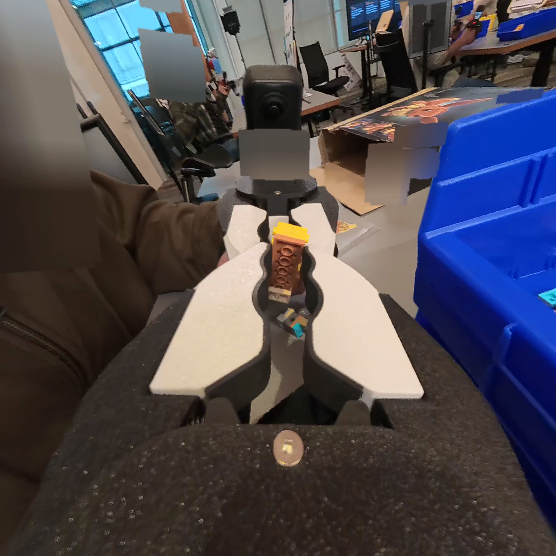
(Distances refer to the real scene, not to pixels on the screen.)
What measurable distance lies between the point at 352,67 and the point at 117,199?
5.205 meters

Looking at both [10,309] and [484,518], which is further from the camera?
[10,309]

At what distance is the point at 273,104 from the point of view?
0.192 m

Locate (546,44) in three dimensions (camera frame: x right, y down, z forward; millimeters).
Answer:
(1778, -1547, 1585)

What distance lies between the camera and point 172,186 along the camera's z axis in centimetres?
380.2

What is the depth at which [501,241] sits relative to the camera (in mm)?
141

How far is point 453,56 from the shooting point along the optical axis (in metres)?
1.734

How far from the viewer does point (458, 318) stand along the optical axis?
0.415 feet

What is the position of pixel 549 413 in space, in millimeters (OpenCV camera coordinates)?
(93, 46, 88)

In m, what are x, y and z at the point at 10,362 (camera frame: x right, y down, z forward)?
(-0.177, 0.055, 0.186)

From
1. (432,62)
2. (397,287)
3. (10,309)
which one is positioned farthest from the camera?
(432,62)

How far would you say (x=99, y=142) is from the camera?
2.442 feet

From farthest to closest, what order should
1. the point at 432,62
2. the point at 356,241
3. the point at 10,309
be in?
the point at 432,62
the point at 356,241
the point at 10,309

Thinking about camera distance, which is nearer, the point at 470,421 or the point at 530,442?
the point at 470,421

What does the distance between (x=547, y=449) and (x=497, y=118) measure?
5.15 inches

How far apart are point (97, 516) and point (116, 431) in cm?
1.6

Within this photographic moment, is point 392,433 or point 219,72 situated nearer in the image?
point 392,433

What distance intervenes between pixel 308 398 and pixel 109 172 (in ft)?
2.799

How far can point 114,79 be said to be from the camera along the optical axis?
338.5 centimetres

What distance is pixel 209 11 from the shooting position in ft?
14.841

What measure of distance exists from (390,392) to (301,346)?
20.2 centimetres

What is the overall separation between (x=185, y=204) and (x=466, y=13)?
118.22 inches

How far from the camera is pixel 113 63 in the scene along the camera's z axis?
391.3 centimetres
